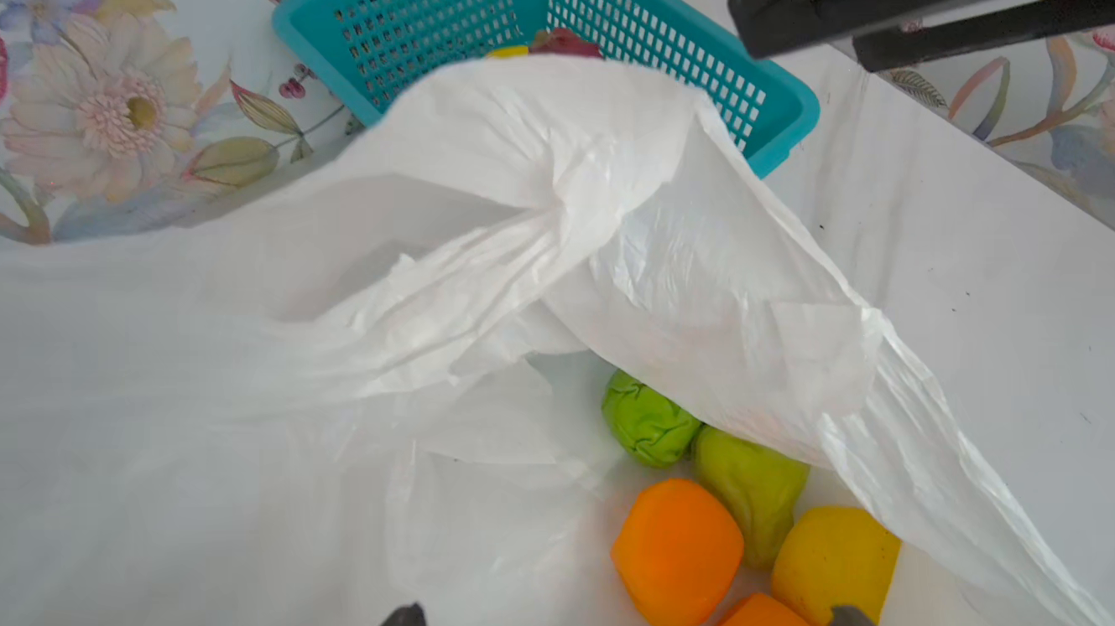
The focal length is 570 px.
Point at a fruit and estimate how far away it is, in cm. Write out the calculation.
Position in the image: (679, 556)
Opposite edges: (622, 528), (731, 583)
Span in pixels = √((731 − 622)² + (583 − 528)²) = 122 px
Real span ≈ 6.5 cm
Depth = focal length × real span / span in pixels = 570 × 6.5 / 122 = 30.4 cm
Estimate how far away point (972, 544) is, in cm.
16.7
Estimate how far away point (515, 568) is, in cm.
34.1
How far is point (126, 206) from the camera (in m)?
0.449
